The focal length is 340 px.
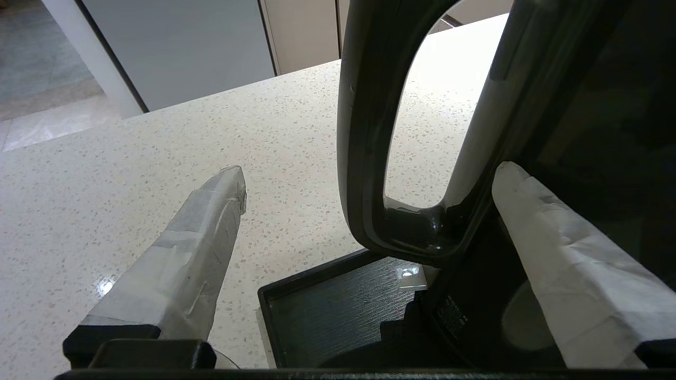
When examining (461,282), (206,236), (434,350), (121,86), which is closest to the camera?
(206,236)

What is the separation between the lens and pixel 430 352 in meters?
0.238

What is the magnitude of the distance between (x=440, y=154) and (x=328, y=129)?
13.4 cm

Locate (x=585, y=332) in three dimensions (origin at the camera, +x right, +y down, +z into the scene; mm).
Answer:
(54, 30, 73)

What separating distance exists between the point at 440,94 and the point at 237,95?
0.901 feet

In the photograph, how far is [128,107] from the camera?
1529mm

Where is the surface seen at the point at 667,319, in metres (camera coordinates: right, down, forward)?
(0.064, 0.024, 0.065)

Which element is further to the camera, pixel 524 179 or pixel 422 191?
pixel 422 191

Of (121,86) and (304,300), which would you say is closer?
(304,300)

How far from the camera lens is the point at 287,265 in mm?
299

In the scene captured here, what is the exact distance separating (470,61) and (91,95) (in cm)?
257.3

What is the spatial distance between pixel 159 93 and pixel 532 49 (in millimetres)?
1701

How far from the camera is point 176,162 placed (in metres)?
0.400

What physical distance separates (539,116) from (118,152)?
46.6 centimetres

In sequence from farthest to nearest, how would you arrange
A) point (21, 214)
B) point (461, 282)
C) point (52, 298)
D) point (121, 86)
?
point (121, 86), point (21, 214), point (52, 298), point (461, 282)

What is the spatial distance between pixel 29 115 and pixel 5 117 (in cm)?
18.2

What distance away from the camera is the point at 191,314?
80 mm

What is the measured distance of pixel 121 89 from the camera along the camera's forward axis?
1.466 meters

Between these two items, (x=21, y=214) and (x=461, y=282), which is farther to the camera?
(x=21, y=214)

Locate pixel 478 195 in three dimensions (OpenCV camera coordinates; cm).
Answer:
(5.4, 0.0, 13.1)

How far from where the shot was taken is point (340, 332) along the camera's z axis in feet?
0.833

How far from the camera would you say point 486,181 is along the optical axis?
12.5 centimetres

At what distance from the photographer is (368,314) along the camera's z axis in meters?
0.260
